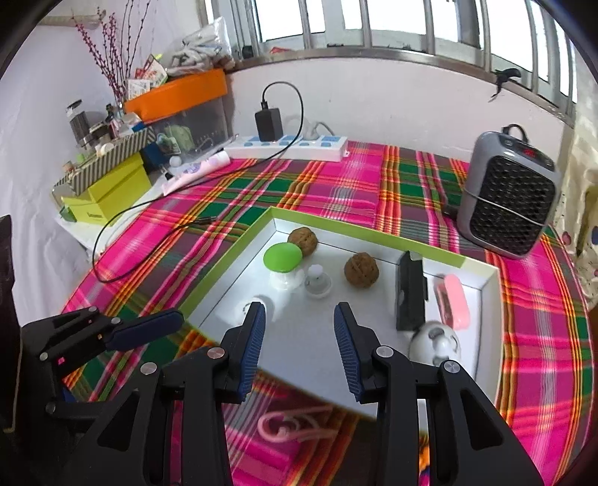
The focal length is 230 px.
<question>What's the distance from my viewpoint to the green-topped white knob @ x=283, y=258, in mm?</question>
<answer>193 mm</answer>
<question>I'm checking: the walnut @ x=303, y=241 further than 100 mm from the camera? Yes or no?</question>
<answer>yes</answer>
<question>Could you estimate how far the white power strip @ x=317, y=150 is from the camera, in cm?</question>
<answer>37.7 cm</answer>
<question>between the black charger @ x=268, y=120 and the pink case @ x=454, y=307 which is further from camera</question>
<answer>the black charger</answer>
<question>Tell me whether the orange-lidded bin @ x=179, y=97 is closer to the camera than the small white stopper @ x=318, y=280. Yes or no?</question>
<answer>no</answer>
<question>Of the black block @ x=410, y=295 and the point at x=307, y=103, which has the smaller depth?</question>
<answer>the black block @ x=410, y=295</answer>
